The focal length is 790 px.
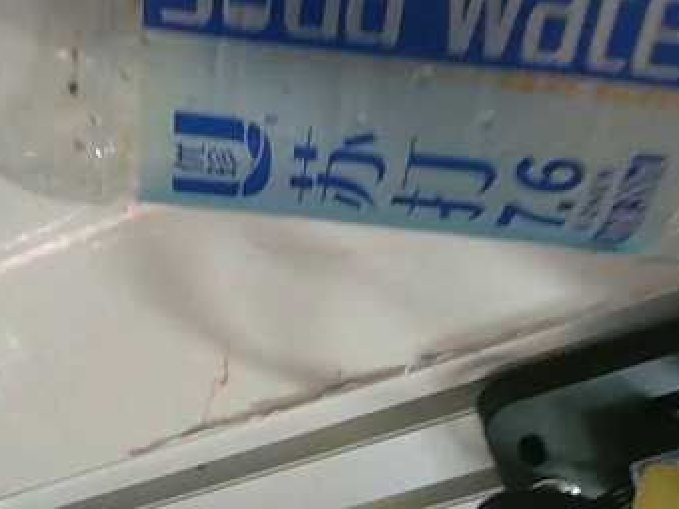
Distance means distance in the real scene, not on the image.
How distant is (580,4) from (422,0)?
1.9 cm

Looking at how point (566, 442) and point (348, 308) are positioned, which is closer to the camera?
point (348, 308)

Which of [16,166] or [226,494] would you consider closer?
[16,166]

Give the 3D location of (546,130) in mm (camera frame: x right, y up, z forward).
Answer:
(26, 16, 102)

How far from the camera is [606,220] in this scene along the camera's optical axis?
4.33 inches

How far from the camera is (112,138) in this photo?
3.98 inches

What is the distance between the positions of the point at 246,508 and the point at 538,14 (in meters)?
0.163

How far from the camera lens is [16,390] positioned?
0.190 m

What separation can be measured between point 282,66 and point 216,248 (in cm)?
8.4

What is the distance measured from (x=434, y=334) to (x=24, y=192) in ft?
0.325

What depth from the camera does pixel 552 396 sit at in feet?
0.654

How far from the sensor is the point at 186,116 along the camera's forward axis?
0.324ft

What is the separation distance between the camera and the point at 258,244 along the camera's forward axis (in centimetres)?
17.4

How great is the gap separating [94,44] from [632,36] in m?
0.065

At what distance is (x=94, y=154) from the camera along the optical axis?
0.338 feet

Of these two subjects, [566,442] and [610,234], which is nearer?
[610,234]

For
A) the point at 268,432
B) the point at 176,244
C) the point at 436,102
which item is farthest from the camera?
the point at 268,432

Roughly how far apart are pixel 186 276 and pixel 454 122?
0.308ft

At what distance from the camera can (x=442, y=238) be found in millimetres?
176

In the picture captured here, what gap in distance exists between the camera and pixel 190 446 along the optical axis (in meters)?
0.203

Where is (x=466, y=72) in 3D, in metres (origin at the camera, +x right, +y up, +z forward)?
(0.015, 0.022, 0.097)

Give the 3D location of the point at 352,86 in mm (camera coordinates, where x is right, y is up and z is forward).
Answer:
(2, 21, 97)

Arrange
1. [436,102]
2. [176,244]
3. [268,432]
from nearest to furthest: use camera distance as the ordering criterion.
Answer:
[436,102], [176,244], [268,432]
